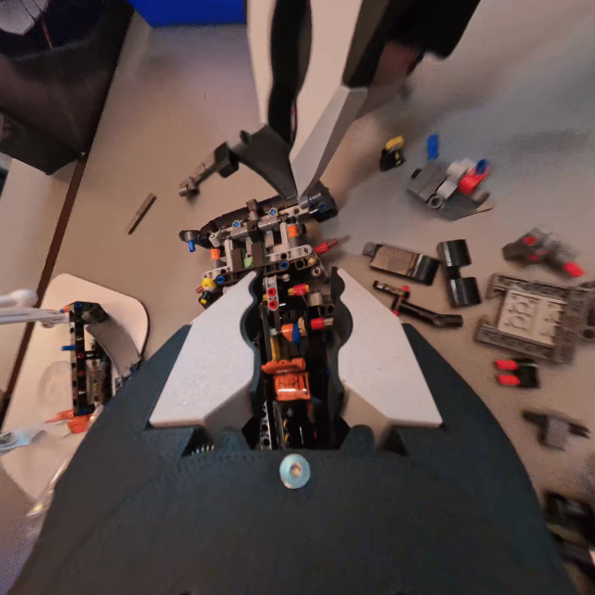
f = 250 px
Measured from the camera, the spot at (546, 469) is 130 mm away.
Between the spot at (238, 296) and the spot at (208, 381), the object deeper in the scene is the spot at (238, 296).
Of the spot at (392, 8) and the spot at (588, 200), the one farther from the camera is the spot at (588, 200).
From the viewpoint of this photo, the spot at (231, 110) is 237 mm away.
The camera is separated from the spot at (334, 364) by 77 mm.
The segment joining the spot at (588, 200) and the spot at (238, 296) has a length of 197 mm.
